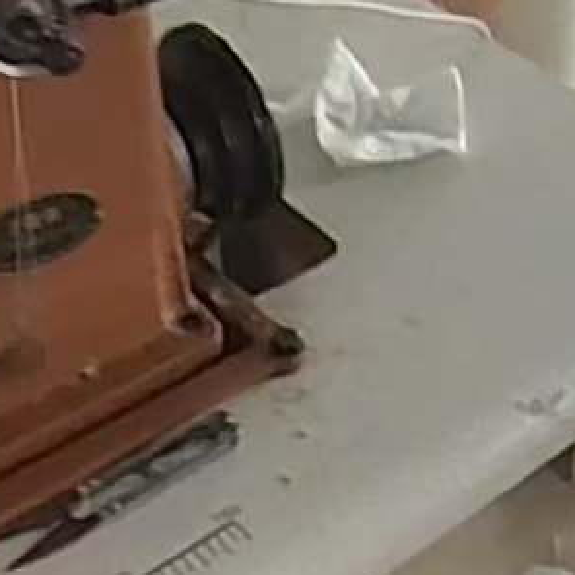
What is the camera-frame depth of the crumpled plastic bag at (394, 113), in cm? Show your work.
Edges: (312, 103), (465, 103)
True size across the view ≈ 8.5 cm
Size in pixels = 465 − 312 = 153 px
Focal length ≈ 1210 px
Depth = focal length × true size / size in pixels = 1210 × 8.5 / 153 = 67.2 cm
